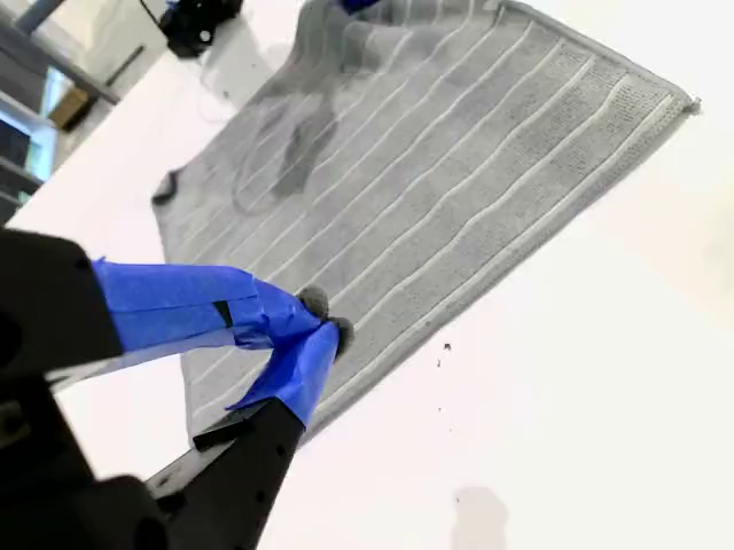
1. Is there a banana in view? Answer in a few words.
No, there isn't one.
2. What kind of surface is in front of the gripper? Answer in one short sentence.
It is a plain white tabletop.
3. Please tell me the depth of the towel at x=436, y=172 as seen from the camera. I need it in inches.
10.6
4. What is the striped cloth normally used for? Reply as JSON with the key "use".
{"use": "wiping or drying things"}
